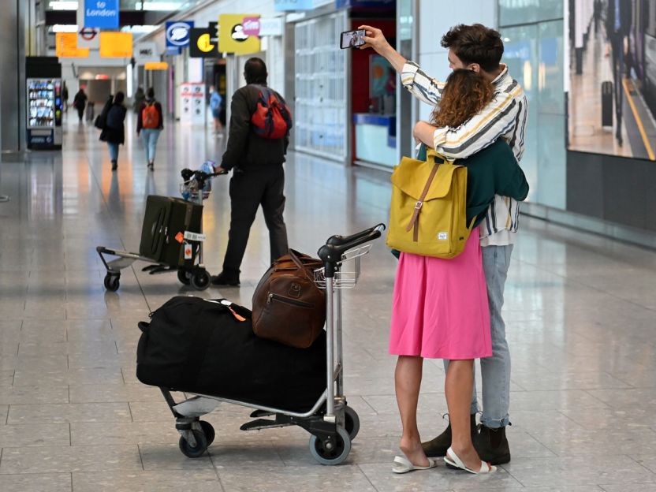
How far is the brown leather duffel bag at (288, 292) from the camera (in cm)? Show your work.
Endpoints: (290, 249), (290, 346)
True span ≈ 36.3 cm
Span in the image = 346 − 249 = 97 px
Focal length ≈ 1190 px
Depth = focal length × true span ÷ span in the image = 1190 × 36.3 ÷ 97 = 445.3 cm
